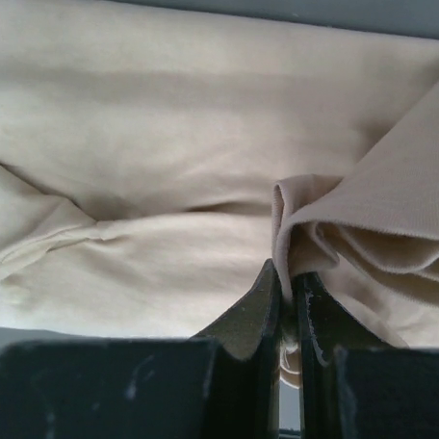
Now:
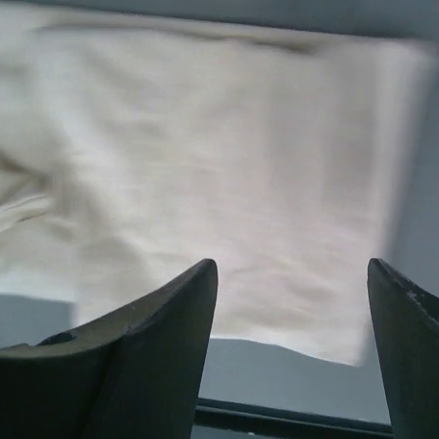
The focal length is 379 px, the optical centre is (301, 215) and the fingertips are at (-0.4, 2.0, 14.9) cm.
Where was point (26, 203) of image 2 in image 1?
[58, 235]
